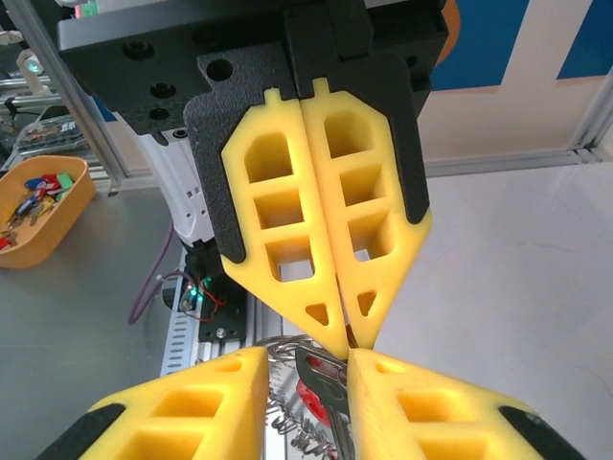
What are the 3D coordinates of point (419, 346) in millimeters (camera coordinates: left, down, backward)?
(-160, 163, -525)

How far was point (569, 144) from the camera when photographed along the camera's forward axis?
0.831 m

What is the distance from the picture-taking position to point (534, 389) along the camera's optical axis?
1.565 feet

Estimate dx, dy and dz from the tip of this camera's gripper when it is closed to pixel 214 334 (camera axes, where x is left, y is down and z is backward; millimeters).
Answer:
(134, 120, -455)

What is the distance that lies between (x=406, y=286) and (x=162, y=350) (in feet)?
1.247

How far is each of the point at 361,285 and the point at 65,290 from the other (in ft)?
2.232

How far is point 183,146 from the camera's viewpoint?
0.432 metres

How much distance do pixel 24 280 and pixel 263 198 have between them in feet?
2.417

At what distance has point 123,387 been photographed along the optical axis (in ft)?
1.680

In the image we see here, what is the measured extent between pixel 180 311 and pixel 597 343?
1.965ft

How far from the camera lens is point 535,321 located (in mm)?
537

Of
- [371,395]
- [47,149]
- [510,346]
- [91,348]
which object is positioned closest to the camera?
[371,395]

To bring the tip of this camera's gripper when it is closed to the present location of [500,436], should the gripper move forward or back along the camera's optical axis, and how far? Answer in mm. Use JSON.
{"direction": "back", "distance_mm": 37}

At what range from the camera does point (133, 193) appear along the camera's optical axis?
2.528 feet

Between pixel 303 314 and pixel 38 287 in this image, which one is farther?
pixel 38 287

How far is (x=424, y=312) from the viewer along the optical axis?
55.8 cm

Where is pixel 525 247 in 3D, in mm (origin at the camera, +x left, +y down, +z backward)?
(-368, 30, -622)

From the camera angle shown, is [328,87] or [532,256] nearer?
[328,87]

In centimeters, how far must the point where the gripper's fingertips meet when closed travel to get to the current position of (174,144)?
38.1

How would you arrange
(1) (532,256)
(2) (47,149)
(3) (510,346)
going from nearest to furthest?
(3) (510,346), (1) (532,256), (2) (47,149)

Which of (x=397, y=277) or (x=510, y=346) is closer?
(x=397, y=277)

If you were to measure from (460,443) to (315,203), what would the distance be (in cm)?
5.2

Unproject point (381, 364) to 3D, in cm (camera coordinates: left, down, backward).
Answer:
(-1.7, 2.9, -8.1)

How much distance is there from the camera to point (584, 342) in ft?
1.682

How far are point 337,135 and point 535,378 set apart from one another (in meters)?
0.538

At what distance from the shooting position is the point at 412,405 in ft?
0.237

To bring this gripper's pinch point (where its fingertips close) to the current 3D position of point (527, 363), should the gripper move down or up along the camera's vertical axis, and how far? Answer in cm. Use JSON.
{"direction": "down", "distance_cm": 14.5}
